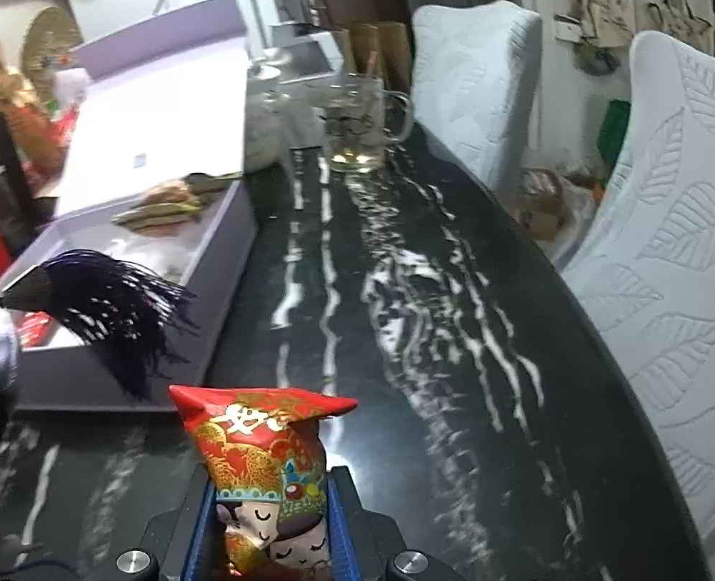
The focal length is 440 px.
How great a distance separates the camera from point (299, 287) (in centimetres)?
33.2

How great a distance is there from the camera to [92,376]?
226 millimetres

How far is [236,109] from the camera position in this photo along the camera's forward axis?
0.41m

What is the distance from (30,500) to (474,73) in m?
0.82

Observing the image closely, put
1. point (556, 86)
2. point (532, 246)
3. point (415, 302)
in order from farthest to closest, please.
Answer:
point (556, 86), point (532, 246), point (415, 302)

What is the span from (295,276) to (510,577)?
261mm

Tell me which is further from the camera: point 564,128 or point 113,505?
point 564,128

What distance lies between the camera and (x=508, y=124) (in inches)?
24.26

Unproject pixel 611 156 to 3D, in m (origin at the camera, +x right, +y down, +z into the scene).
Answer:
(1.197, -0.654, 1.738)

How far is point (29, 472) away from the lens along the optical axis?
0.20 m

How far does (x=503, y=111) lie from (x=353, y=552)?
66.6 cm

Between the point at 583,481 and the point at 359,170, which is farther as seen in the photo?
the point at 359,170

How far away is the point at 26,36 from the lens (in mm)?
495

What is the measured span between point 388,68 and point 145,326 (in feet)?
3.82

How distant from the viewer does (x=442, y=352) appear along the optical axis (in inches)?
10.40

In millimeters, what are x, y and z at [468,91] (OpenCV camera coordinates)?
(207, -353, 711)

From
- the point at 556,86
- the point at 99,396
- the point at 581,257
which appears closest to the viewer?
the point at 99,396

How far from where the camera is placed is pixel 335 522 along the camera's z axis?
0.302ft

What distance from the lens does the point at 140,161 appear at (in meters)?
0.40

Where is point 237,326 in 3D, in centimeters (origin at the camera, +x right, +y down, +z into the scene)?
(-8.4, 2.5, 30.2)

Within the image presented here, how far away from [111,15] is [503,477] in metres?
1.24

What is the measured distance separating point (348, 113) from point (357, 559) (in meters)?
0.46

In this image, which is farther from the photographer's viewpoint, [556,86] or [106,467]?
[556,86]
